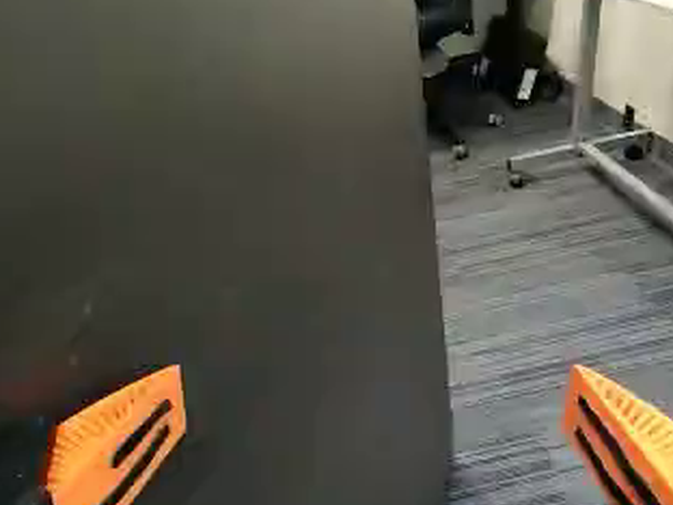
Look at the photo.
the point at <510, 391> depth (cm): 121.9
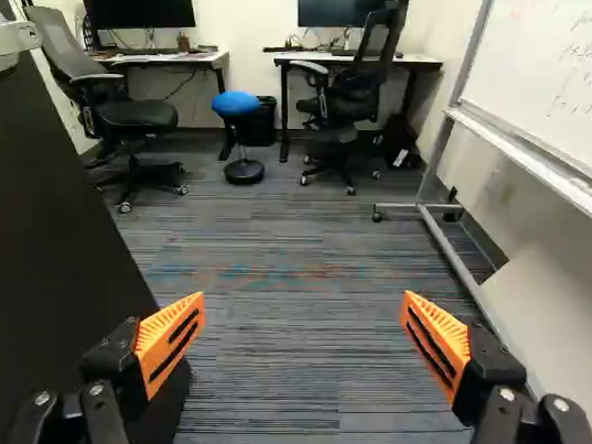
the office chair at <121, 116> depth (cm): 161.8
